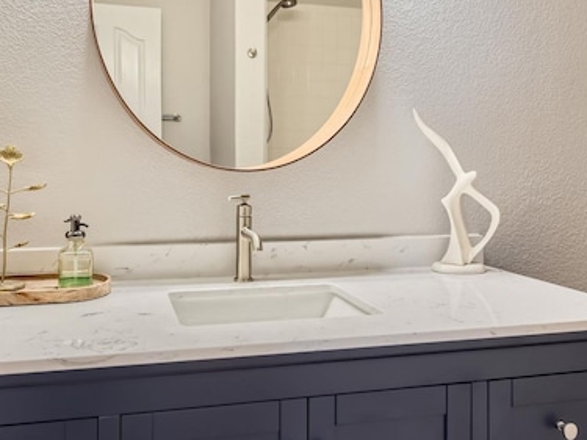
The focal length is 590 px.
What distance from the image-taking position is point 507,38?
1740 mm

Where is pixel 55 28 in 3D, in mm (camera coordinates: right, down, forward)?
(-566, -455, 1331)

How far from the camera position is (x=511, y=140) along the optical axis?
1.77 meters

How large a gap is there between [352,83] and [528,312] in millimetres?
721

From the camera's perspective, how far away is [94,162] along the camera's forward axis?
139 cm

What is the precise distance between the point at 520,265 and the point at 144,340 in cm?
122

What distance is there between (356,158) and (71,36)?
80 cm

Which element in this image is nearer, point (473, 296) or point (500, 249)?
point (473, 296)

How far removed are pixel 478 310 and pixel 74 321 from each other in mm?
774

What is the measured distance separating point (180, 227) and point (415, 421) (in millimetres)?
712

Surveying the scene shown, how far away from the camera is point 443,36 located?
167 centimetres

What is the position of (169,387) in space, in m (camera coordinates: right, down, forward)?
(-0.19, 0.26, 0.93)

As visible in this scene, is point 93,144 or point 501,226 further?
point 501,226

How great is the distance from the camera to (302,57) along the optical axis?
1551 millimetres

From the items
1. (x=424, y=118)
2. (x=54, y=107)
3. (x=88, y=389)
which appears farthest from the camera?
(x=424, y=118)

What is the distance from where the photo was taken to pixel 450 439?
1103 millimetres

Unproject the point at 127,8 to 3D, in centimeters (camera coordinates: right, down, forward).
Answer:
(-40, -52, 138)

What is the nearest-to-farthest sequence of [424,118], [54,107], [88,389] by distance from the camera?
1. [88,389]
2. [54,107]
3. [424,118]

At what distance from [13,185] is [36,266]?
200 mm

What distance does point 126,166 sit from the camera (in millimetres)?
1422

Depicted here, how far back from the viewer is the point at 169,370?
93cm

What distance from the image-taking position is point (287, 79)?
1.54 metres

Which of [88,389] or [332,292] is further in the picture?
[332,292]
